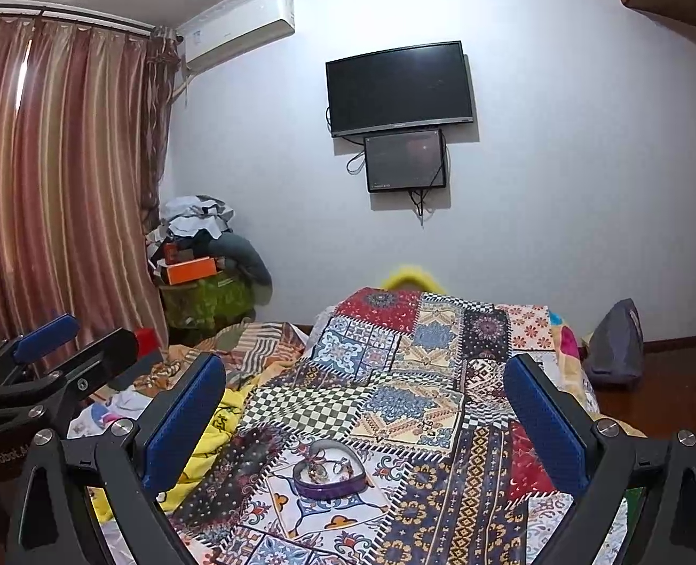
How far into the scene is the patchwork quilt at pixel column 425, row 393, counting from the camera in cm? Return JSON. Answer: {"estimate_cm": 62.1}
How far back from the lens is the point at column 315, row 336 in cm? Return JSON. Answer: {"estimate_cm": 93.0}
Depth of the point at column 575, row 131 from the viewer in cm? Return JSON. Answer: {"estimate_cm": 118.3}
Depth reading at the point at column 483, row 390 in cm? Return JSON. Answer: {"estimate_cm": 69.1}
Check which of the point at column 577, row 428 and the point at column 558, row 207 is farther from the camera. Return JSON. Answer: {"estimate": "point at column 558, row 207"}
Judging from the image, how far is the patchwork quilt at pixel column 425, row 393 from the point at column 94, row 281 in cm? Return JSON. Answer: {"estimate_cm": 185.3}
